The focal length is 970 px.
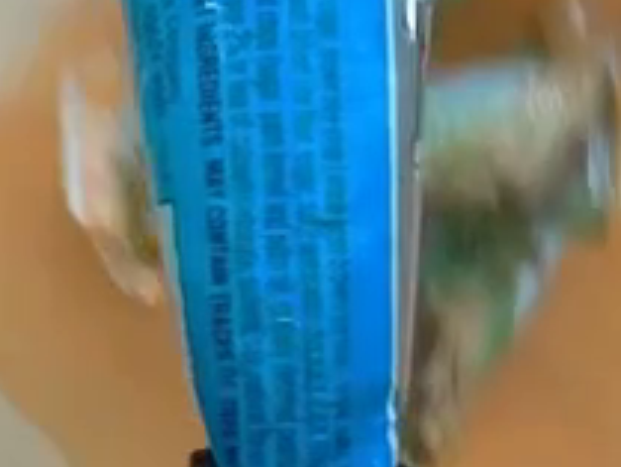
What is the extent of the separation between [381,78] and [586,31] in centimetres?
16.8

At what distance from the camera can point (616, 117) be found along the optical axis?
218 mm

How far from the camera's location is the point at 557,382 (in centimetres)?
25.6

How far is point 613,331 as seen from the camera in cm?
25.0

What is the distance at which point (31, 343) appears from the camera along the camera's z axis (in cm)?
23.1

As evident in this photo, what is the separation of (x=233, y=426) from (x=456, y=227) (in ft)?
0.510

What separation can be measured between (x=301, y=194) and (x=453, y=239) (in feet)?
0.511

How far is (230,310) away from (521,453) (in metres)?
0.196

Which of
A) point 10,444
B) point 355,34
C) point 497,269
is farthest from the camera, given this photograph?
point 10,444

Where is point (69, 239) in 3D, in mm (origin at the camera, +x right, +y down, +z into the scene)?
(-64, 2, 254)

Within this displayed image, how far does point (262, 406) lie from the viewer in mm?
83

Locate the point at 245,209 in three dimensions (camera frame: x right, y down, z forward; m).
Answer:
(-0.006, -0.002, 0.082)

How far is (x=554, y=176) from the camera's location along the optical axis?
218mm

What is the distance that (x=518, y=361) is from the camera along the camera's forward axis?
25.7cm

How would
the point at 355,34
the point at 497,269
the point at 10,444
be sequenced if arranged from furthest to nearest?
the point at 10,444 → the point at 497,269 → the point at 355,34

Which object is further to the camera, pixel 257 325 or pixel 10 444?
pixel 10 444

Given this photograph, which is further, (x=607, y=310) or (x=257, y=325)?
(x=607, y=310)

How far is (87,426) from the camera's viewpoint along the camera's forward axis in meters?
0.227

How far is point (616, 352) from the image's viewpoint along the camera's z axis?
0.251 m

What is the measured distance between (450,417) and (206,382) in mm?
185

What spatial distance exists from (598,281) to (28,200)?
14.7 cm

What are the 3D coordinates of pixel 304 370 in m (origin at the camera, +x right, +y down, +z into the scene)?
(-0.001, 0.012, 0.083)

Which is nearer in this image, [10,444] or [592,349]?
[592,349]
